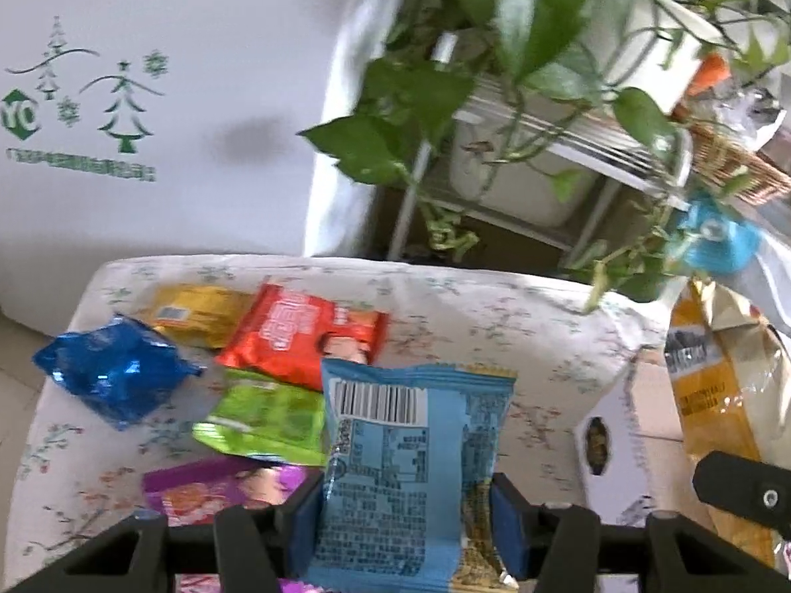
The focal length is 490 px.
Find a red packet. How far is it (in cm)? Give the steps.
Pixel: (287, 332)
Endpoints: (240, 322), (375, 358)
Apparent size = √((375 - 240)² + (358 - 322)²) = 140 px
Actual size ≈ 9.2 cm
Depth = focal length × actual size / apparent size = 490 × 9.2 / 140 = 32.2 cm
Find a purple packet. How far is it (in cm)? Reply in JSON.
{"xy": [188, 493], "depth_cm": 22.5}
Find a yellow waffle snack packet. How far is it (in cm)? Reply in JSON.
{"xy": [191, 314], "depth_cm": 31.9}
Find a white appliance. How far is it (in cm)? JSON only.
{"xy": [133, 77], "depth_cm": 30.1}
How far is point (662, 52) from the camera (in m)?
0.26
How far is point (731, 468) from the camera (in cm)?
12.8
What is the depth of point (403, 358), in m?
0.36
